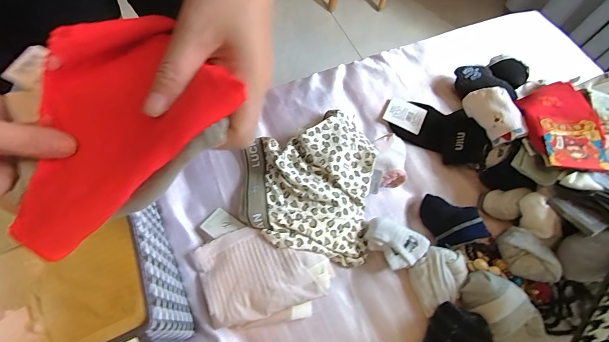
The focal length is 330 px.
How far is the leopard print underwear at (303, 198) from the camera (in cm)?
45.7
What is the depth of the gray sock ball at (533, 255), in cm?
41.9
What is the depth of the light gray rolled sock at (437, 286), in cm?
42.5
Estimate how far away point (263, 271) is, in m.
0.399
